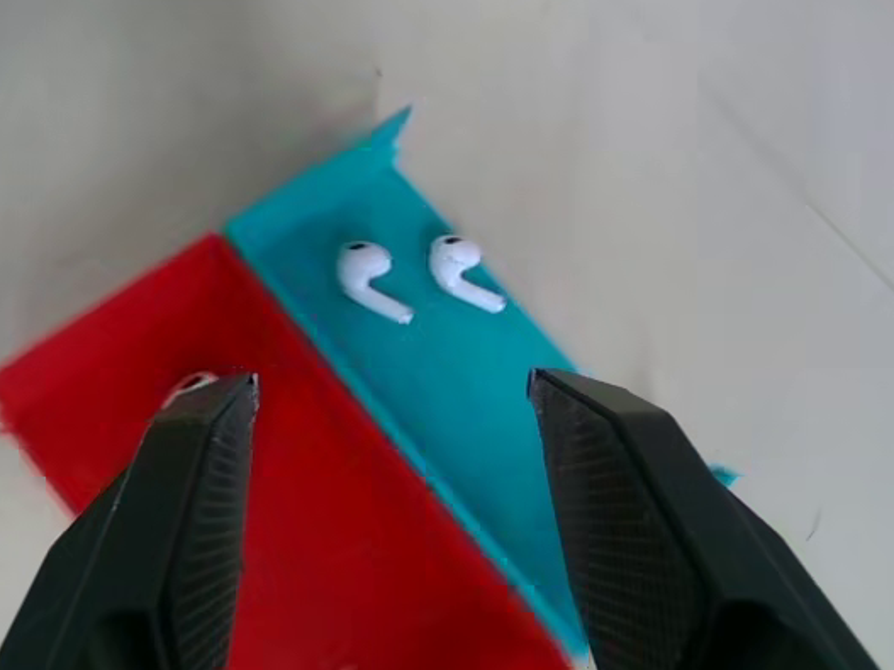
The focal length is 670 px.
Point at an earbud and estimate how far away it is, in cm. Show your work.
Pixel: (362, 260)
Edges: (354, 242), (384, 316)
Size in the image = √((384 - 354)² + (316 - 242)²) = 80 px
True size ≈ 2.9 cm
Distance = focal length × true size / size in the image = 670 × 2.9 / 80 = 24.3 cm
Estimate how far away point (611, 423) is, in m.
0.075
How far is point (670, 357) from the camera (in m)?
0.277
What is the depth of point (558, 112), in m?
0.308
